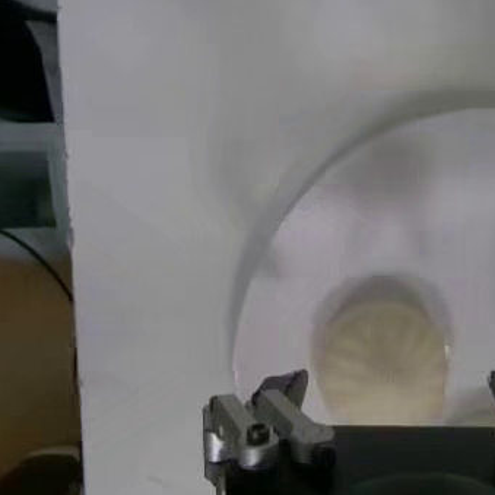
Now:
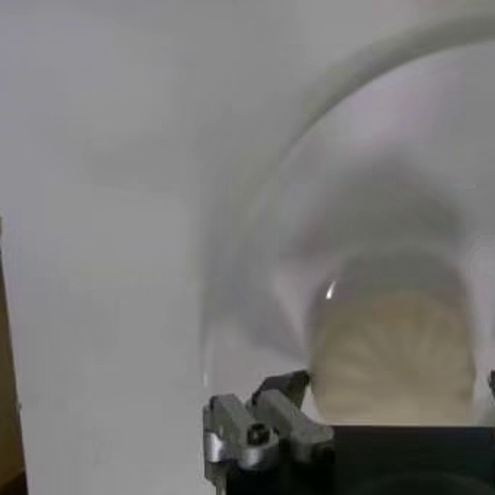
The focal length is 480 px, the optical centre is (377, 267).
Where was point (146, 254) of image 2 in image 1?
[186, 264]
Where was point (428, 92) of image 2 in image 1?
[418, 147]
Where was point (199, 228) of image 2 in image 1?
[230, 245]
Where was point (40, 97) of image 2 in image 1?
[108, 135]
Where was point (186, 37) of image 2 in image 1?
[227, 92]
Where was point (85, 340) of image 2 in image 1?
[133, 332]
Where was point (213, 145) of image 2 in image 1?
[245, 179]
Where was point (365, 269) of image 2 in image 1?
[362, 284]
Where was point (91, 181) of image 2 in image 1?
[145, 204]
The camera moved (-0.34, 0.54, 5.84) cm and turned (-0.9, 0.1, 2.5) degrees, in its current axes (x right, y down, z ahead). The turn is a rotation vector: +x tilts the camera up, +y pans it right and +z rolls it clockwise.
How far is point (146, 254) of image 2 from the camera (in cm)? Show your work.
Match in image 1: (186, 264)
Lens distortion: small
With the camera's turn undone = (186, 264) rotated by (0.9, -0.1, -2.5) degrees = (185, 265)
Parallax in x = 185 - 146 = 39 px
Pixels from centre = 185 - 377 = -192 px
Depth = (focal length × move right - pixels from centre × move ahead) / parallax = (480 × (-0.34) - (-192) × 5.84) / 39 = (-163.2 - (-1121.28)) / 39 = 958.08 / 39 = 24.6 cm
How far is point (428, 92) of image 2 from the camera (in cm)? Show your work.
Match in image 1: (418, 147)
Lens distortion: small
With the camera's turn undone = (418, 147) rotated by (0.9, -0.1, -2.5) degrees = (412, 137)
Parallax in y = 137 - 92 = 45 px
Pixels from centre = 137 - 267 = -130 px
Depth = (focal length × move down - pixels from centre × move ahead) / parallax = (480 × 0.54 - (-130) × 5.84) / 45 = (259.2 - (-759.2)) / 45 = 1018.4 / 45 = 22.6 cm
